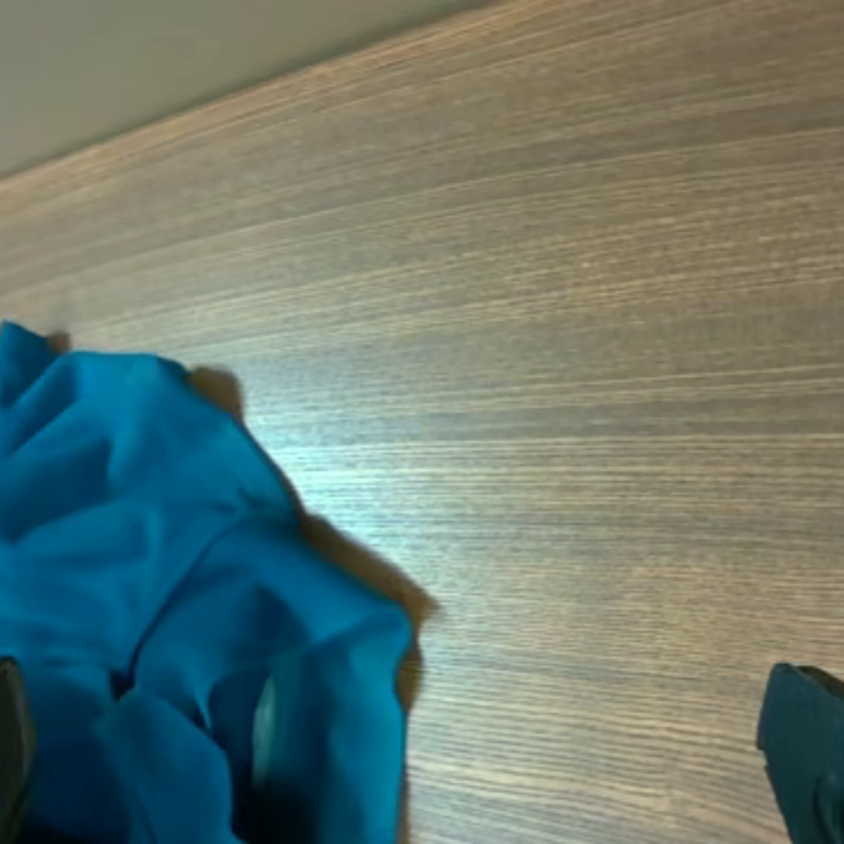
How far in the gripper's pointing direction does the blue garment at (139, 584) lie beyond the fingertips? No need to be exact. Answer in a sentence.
In the gripper's forward direction, the gap from the tips to the blue garment measures 25 centimeters.
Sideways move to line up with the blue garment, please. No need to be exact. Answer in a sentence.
Seen from the wrist camera, the blue garment is offset from the fingertips by 15 centimeters to the left.
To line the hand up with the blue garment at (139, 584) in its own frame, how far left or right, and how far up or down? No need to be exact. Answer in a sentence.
In the end effector's frame, pointing the fingers straight at the blue garment at (139, 584) calls for a shift of 15 centimeters to the left and 17 centimeters down.
